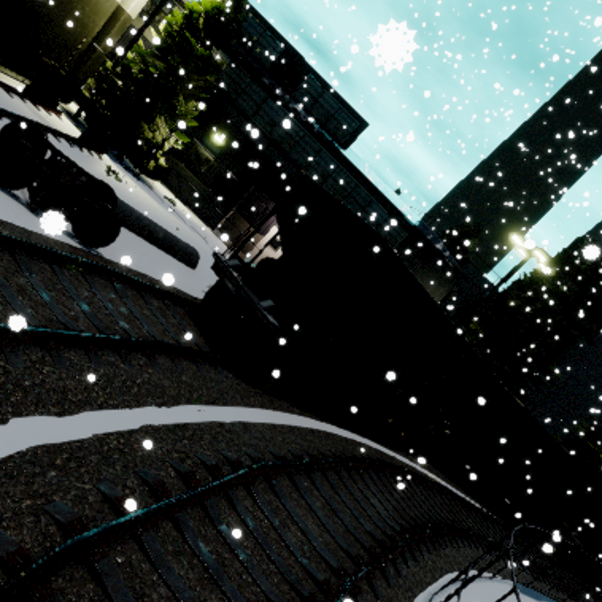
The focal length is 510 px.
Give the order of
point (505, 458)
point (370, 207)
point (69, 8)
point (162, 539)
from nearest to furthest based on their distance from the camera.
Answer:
point (162, 539) < point (69, 8) < point (505, 458) < point (370, 207)

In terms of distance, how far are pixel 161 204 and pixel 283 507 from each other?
57.5ft

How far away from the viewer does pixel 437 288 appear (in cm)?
2936

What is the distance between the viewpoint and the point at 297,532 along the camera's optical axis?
7640 millimetres

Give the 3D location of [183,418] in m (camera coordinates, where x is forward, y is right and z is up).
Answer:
(7.94, -1.91, -1.91)

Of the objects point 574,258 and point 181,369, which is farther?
point 574,258

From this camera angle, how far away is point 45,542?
13.1 ft

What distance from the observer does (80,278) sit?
8851mm

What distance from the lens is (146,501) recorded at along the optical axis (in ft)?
17.8

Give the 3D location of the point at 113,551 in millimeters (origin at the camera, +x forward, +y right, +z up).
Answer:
(4493, -1760, -2358)

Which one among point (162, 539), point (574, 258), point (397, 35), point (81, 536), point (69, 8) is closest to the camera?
point (397, 35)

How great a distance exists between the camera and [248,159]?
91.2 ft

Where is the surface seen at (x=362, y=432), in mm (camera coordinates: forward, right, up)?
(16881, 1996, -4437)

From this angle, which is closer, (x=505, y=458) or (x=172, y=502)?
(x=172, y=502)

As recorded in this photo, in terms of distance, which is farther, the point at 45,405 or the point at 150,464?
the point at 150,464

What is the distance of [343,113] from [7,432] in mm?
29049

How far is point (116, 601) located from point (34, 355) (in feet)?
10.4

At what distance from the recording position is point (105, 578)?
13.4 ft

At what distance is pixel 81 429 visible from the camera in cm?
571

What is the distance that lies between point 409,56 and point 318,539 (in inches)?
325

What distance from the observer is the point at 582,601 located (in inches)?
903

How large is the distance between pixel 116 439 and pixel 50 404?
3.07 ft

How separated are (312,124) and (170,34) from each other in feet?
27.5
